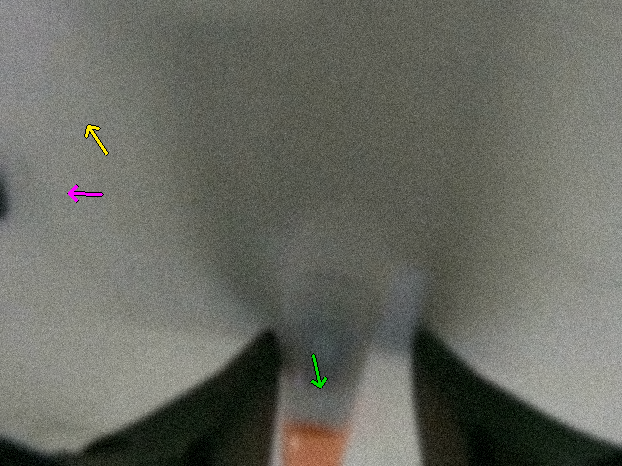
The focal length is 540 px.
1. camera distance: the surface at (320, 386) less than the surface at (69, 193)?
no
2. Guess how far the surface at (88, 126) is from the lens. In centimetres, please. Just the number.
11.1
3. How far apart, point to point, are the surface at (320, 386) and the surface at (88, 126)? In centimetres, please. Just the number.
8.9
